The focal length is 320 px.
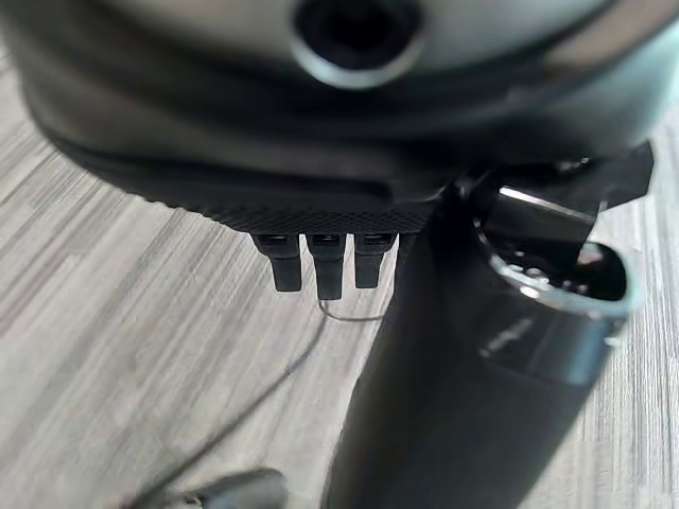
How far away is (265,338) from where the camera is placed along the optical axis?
59.1 cm

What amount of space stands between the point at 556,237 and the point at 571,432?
2.422 feet

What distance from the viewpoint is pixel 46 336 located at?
1.826 ft

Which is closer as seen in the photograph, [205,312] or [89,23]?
[89,23]

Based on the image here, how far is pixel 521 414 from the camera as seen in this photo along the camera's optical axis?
6.2cm

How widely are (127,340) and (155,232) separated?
0.22 meters

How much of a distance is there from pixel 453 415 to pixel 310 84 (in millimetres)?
68

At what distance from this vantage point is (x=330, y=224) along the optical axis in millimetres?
86

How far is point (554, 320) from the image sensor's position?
0.06 metres

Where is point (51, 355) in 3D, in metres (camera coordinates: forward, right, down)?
(0.544, -0.517, 0.151)

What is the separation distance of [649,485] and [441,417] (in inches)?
34.10

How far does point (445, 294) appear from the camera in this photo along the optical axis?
0.221 feet

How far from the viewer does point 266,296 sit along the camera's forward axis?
24.69 inches

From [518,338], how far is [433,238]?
26 millimetres

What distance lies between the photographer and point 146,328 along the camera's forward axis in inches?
22.81

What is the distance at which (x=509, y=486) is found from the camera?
0.232 feet

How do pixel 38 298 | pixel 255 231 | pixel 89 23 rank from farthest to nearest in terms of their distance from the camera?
pixel 38 298
pixel 255 231
pixel 89 23

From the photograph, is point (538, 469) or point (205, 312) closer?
point (538, 469)

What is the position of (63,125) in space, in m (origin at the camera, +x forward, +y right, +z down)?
(0.055, -0.050, -0.024)

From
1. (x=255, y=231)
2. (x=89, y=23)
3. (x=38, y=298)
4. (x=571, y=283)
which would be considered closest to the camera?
(x=89, y=23)

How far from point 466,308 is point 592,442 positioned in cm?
77.3

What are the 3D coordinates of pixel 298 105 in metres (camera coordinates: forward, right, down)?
(0.050, -0.009, -0.025)

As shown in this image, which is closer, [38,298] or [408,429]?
[408,429]
